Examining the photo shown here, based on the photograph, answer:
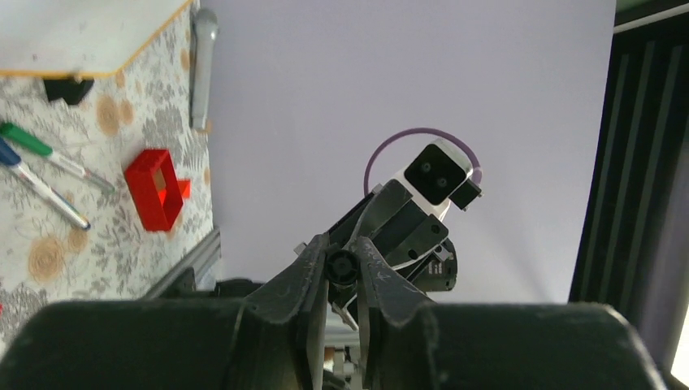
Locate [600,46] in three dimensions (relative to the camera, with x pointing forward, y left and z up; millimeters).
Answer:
(826, -608, 364)

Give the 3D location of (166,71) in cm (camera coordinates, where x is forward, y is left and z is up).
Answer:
(55.3, 28.6, 20.2)

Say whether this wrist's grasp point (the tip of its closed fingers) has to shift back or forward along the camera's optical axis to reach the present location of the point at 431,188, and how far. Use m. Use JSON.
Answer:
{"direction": "forward", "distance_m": 0.146}

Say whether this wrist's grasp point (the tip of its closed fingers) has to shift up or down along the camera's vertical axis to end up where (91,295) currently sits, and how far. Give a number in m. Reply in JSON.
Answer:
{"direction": "down", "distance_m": 0.082}

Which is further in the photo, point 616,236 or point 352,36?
point 616,236

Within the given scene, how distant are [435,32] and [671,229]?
59.86 inches

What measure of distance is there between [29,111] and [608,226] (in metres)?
2.21

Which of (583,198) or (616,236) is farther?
(616,236)

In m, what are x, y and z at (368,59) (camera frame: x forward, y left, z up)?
(0.793, -0.051, 0.316)

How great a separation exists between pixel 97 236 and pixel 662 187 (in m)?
2.04

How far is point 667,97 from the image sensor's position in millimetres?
1489

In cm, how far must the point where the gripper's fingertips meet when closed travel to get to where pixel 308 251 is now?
3.5

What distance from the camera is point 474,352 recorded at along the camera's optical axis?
0.101 ft

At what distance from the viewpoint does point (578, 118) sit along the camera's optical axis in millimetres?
861

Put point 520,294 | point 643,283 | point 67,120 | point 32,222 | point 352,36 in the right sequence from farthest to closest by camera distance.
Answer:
point 643,283 → point 520,294 → point 352,36 → point 67,120 → point 32,222

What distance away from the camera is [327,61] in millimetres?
786

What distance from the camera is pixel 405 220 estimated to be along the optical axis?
0.856 ft

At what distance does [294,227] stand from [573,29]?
812 mm

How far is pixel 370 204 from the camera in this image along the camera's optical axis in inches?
10.03

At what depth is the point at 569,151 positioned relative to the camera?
0.88 metres

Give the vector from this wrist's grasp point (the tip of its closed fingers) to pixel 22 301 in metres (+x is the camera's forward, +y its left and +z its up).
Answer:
(0.127, 0.256, -0.063)

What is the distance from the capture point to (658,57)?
4.972 ft

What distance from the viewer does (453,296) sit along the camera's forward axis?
93.8 cm

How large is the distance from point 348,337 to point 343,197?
327 mm

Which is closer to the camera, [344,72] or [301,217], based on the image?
[344,72]

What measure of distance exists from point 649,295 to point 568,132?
1.26 meters

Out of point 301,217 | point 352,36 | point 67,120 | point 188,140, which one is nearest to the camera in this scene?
point 67,120
